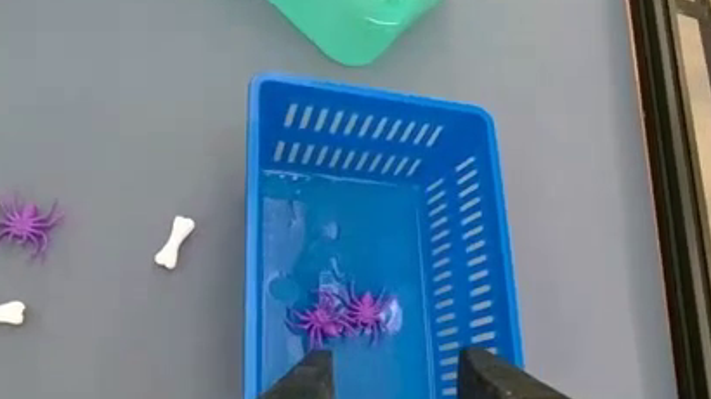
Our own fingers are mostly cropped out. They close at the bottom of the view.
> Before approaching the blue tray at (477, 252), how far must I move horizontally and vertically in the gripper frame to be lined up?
5.2 cm to the right, 2.1 cm down
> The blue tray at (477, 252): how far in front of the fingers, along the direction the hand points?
About 15.1 cm
